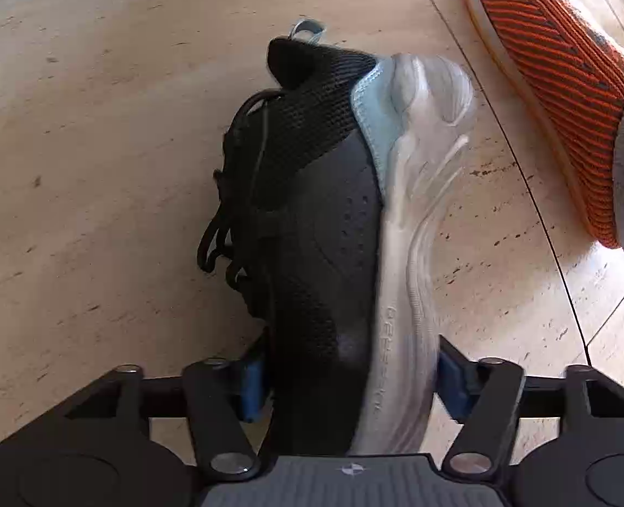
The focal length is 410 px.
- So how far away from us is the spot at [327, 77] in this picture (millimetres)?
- I'd say 114 millimetres.
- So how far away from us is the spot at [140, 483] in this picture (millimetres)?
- I'd say 52 millimetres.
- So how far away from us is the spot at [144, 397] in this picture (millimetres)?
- I'd say 79 millimetres.
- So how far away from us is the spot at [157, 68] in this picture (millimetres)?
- I'd say 187 millimetres.
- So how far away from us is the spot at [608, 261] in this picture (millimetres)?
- I'd say 281 millimetres.
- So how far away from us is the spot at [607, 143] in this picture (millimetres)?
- I'd say 219 millimetres.
